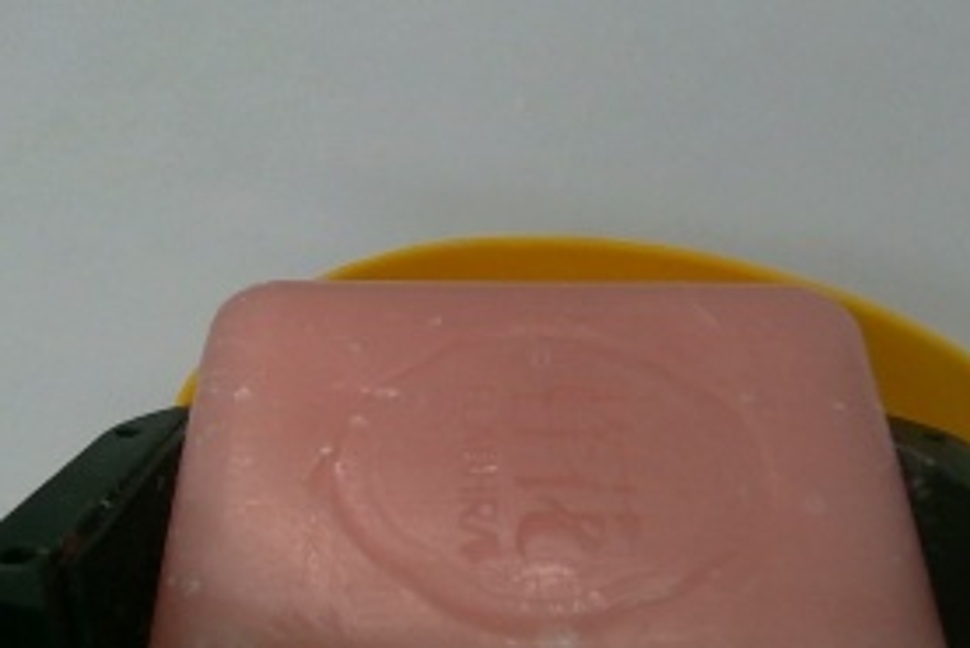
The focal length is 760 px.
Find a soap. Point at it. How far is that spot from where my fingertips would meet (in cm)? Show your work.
Where the fingertips would meet: at (514, 464), depth ≈ 11.2 cm
Soap: at (544, 544), depth ≈ 7.2 cm
Forward = object depth - fingertip depth = 7.2 - 11.2 = -4.0 cm
Right of the fingertips ≈ 0.0 cm
Down from the fingertips ≈ 0.5 cm
Total distance = √(forward² + right² + down²) = √((-4.0)² + 0.0² + 0.5²) = 4.0 cm
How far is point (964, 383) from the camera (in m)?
0.087
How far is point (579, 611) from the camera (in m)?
0.069
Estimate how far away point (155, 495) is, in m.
0.079
